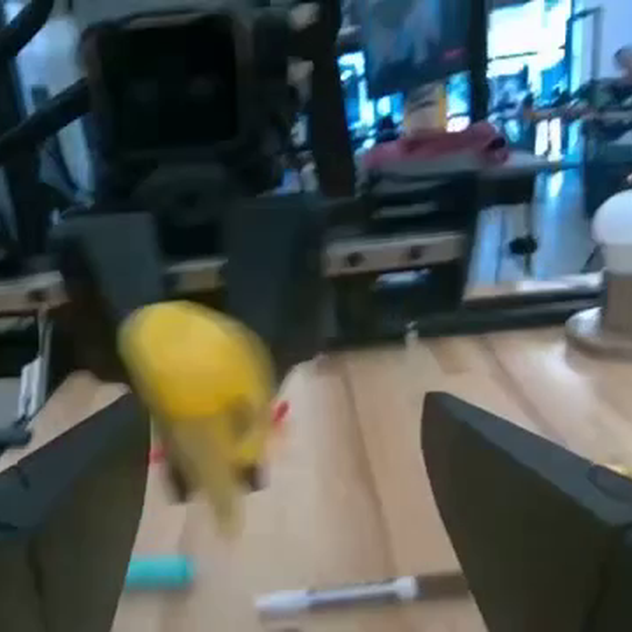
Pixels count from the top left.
- move to the yellow marker at (193, 390) in tool frame: 0.02 m left, 0.00 m up and 0.00 m forward.
